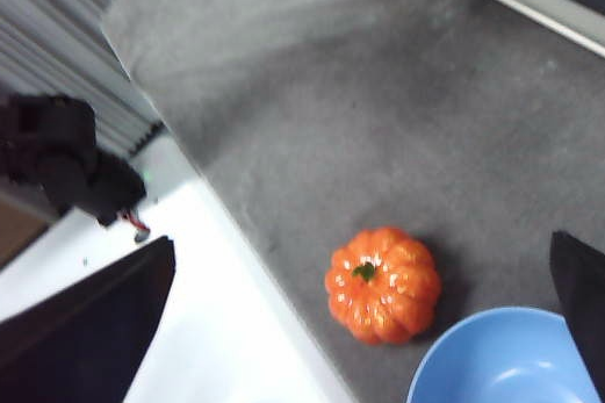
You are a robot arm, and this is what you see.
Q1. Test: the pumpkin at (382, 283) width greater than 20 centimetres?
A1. No.

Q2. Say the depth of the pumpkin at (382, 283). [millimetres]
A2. Approximately 358 millimetres.

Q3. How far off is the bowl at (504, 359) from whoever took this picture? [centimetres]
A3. Approximately 33.8 centimetres.

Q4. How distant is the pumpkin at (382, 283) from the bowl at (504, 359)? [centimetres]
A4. Approximately 9.0 centimetres.

